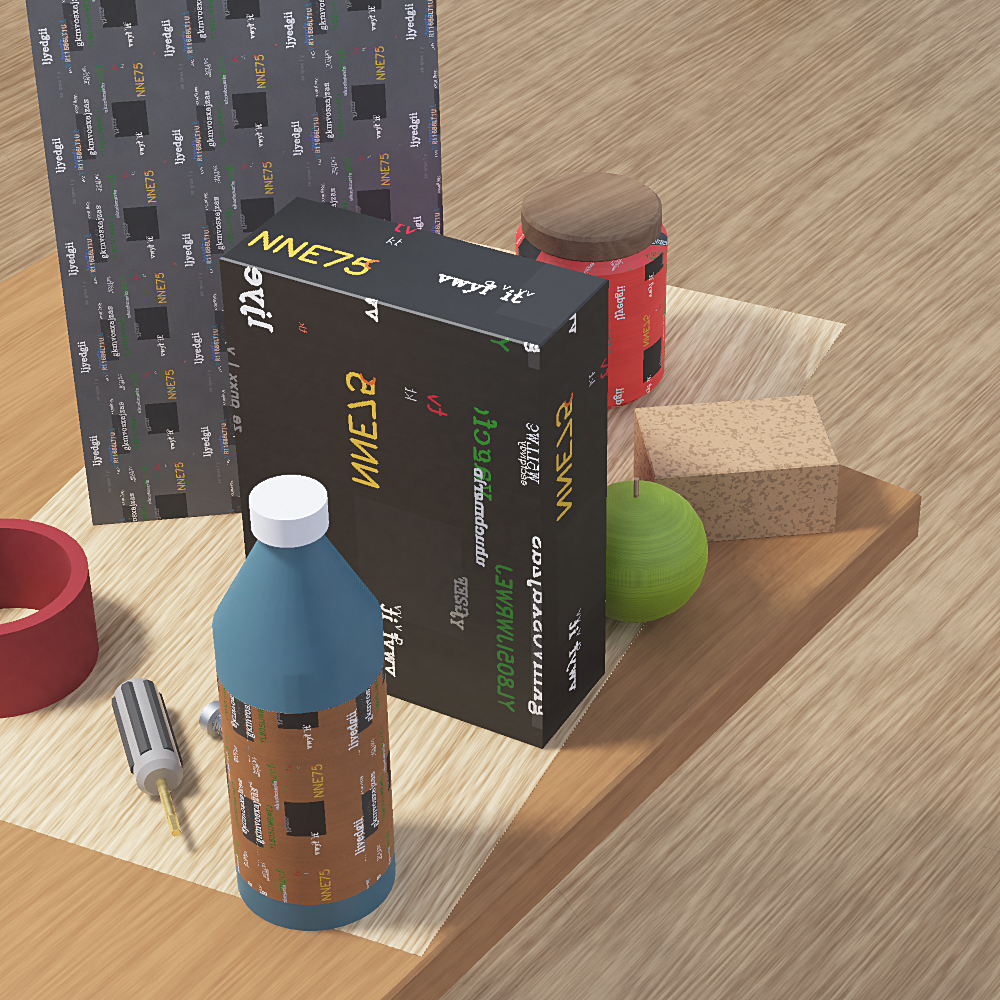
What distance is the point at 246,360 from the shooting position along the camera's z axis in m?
1.17

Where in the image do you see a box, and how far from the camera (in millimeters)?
(743,464), 1310 millimeters

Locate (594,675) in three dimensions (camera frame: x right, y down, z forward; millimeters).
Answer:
(44, 81, 1234)

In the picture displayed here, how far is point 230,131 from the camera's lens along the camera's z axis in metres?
1.23

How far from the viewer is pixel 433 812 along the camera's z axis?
117.0cm

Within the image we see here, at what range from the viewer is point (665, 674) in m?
1.25

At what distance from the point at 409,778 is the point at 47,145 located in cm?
33.4

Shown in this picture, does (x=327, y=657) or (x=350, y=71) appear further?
(x=350, y=71)

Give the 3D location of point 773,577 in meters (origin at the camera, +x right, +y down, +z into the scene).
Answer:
(0.134, 0.038, 1.306)

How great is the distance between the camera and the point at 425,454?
114.2 centimetres

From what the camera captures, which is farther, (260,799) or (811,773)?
(811,773)

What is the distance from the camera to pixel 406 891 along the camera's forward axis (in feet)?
3.71

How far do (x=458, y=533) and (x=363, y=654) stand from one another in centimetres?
12.8

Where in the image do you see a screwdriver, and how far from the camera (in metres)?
(149,742), 1.178 metres

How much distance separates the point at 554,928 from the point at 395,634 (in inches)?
36.27

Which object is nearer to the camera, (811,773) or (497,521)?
(497,521)

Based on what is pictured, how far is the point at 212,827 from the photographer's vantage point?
45.83 inches

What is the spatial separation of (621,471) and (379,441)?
0.26m

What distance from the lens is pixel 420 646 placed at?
3.958 feet
